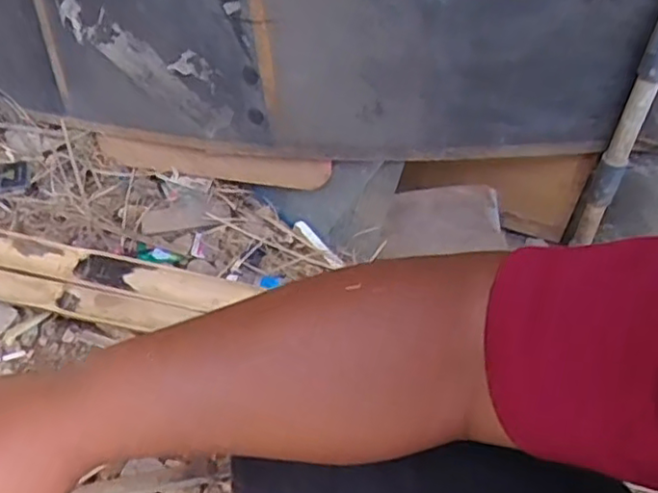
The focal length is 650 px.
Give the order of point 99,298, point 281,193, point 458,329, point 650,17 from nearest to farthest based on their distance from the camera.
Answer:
point 458,329
point 650,17
point 99,298
point 281,193

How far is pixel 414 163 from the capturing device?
3.172 ft

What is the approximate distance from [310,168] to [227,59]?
0.204 m

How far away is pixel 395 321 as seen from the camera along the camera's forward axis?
32.1 centimetres

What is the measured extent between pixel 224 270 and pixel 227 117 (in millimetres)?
234

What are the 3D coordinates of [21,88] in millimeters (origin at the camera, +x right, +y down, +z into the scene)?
(-566, -292, 1199)

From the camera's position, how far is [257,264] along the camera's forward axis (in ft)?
3.381

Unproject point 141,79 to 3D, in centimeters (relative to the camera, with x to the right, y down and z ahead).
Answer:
(-29.2, -26.0, 101.1)

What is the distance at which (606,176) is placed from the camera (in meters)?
0.955

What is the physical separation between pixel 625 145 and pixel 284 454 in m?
0.771

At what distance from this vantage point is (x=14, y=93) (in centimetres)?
121.8

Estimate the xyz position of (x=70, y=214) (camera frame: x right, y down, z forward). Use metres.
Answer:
(-0.422, -0.053, 1.063)

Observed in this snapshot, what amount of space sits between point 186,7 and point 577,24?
0.523 meters

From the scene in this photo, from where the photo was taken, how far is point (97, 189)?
1115 millimetres

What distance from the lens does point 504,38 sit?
836 millimetres

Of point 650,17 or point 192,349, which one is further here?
point 650,17

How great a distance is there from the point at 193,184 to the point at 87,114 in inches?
9.22

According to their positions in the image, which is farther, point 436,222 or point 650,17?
point 436,222

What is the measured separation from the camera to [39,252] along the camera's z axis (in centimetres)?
99.1

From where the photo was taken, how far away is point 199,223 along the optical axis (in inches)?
40.74

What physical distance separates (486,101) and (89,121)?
27.04 inches

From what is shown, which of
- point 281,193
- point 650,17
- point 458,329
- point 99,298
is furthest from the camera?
point 281,193

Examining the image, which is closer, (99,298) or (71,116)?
(99,298)
